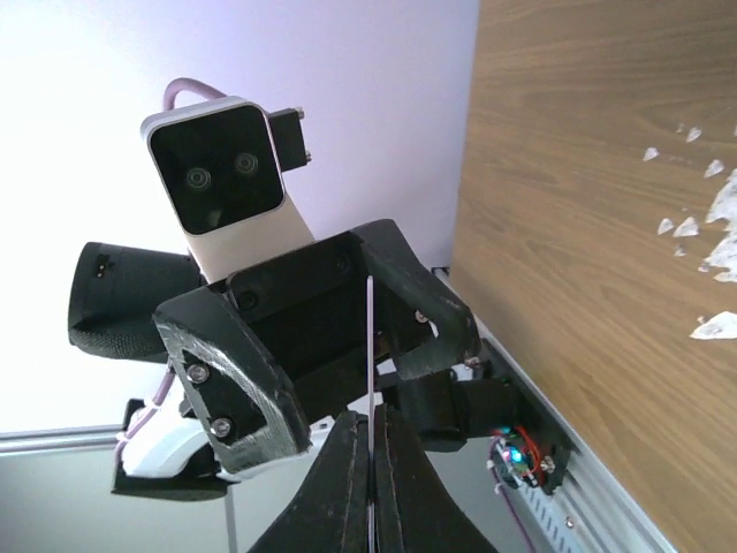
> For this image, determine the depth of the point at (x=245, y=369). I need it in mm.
116
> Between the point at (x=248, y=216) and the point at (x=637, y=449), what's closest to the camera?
point at (x=248, y=216)
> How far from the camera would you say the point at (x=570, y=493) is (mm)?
408
